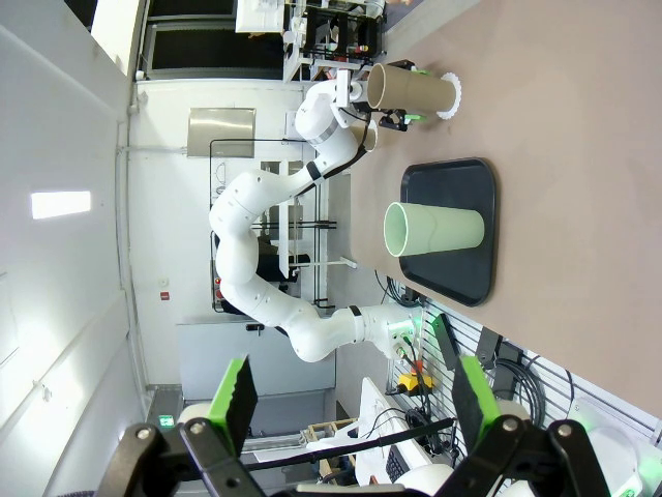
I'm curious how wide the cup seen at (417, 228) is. Looks like 7.2 centimeters.
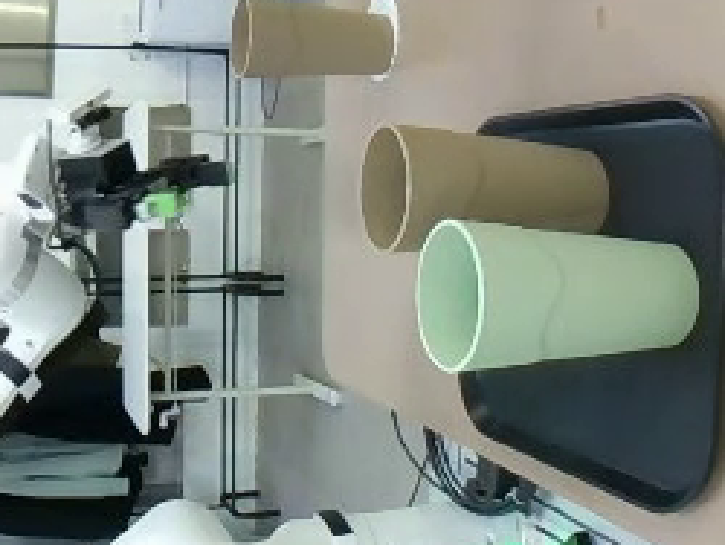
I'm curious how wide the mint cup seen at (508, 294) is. Looks like 7.2 centimeters.
